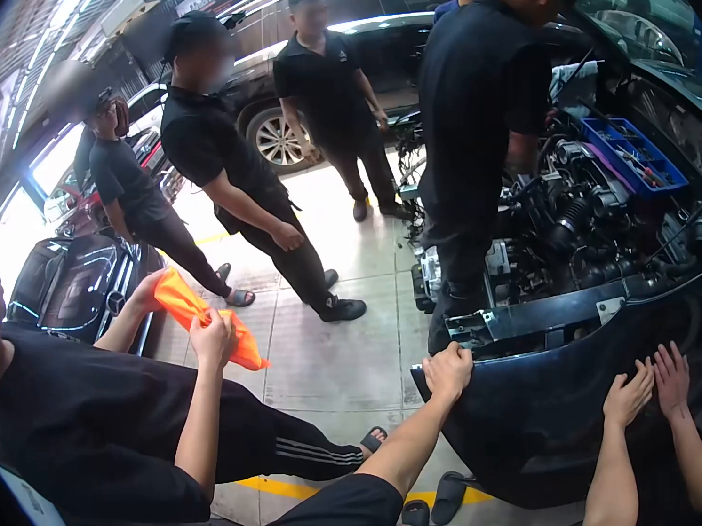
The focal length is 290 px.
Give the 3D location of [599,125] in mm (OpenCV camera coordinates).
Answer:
(1057, -591, 783)

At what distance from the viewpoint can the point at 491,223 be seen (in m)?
0.746

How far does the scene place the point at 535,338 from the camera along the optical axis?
542 mm

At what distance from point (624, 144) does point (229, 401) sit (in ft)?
5.145

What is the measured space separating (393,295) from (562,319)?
1176 millimetres

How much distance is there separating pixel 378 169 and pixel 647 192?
4.768 feet

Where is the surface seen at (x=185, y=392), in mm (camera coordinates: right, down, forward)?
(-361, 278, 500)

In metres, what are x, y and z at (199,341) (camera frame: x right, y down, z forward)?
(-0.288, 0.149, 0.475)

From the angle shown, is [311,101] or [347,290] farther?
[347,290]

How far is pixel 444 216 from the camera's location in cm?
72.5

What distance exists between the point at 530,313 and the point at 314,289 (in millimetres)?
1107

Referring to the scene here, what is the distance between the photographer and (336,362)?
59.03 inches

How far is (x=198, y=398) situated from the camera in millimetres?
409

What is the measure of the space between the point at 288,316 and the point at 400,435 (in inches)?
60.34

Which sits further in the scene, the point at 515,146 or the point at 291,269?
the point at 291,269

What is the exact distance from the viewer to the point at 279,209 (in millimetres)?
1066

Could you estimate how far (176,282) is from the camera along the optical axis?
1.899 feet

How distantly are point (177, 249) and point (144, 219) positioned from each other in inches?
10.78

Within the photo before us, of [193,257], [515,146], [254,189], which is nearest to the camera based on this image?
[515,146]

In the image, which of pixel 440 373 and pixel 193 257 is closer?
pixel 440 373

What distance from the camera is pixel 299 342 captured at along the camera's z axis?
1642mm

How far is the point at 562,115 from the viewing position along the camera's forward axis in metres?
0.947

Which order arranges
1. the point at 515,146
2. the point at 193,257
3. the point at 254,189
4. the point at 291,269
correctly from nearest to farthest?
1. the point at 515,146
2. the point at 254,189
3. the point at 291,269
4. the point at 193,257
